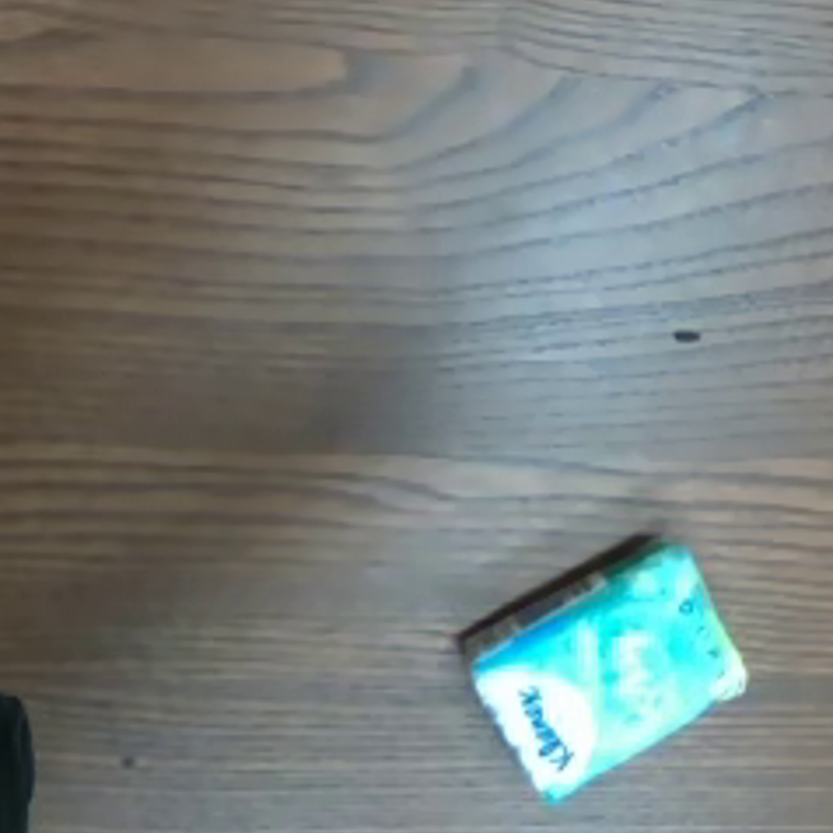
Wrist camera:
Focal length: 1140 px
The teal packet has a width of 7.2 centimetres.
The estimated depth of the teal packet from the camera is 34.1 centimetres.
